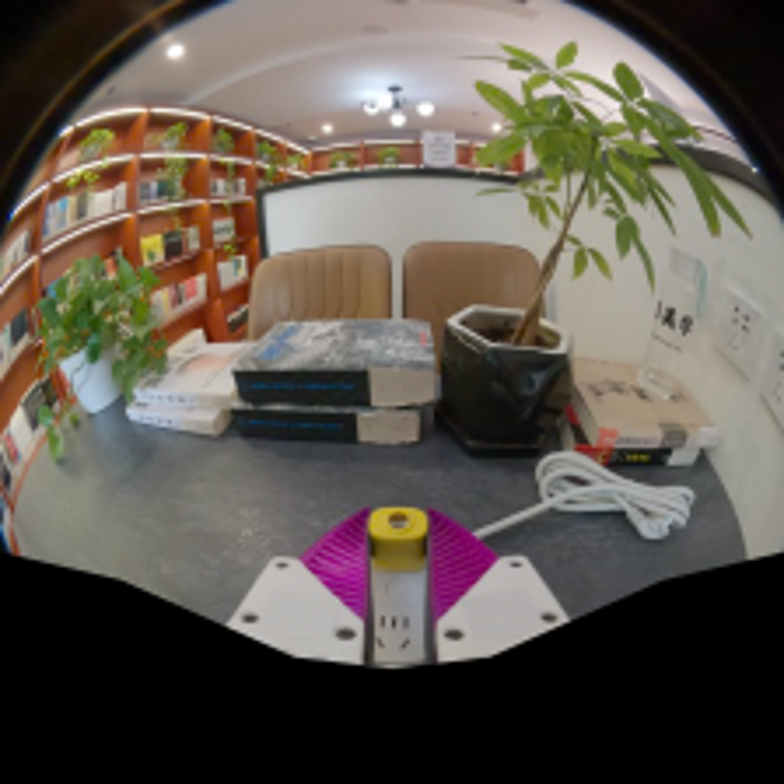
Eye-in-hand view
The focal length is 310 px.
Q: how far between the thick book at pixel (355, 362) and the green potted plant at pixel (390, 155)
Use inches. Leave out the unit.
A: 185.8
